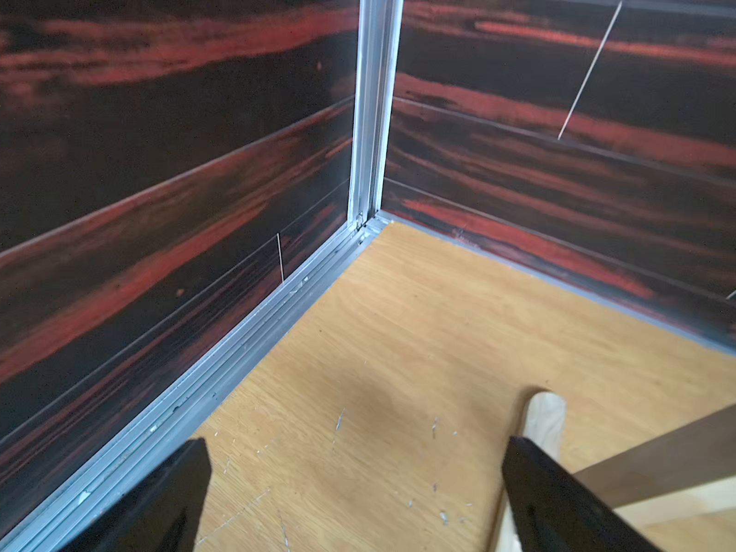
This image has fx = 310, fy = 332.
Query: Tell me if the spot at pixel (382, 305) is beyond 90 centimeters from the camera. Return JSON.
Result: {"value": false}
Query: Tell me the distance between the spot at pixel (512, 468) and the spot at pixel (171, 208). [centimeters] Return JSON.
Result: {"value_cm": 28.9}
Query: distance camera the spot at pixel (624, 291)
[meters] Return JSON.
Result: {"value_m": 0.409}
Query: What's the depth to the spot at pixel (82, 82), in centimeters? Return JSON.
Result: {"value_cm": 17.8}
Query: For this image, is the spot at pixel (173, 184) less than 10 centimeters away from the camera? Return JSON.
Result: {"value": false}
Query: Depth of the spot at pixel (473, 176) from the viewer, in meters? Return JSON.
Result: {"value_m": 0.420}
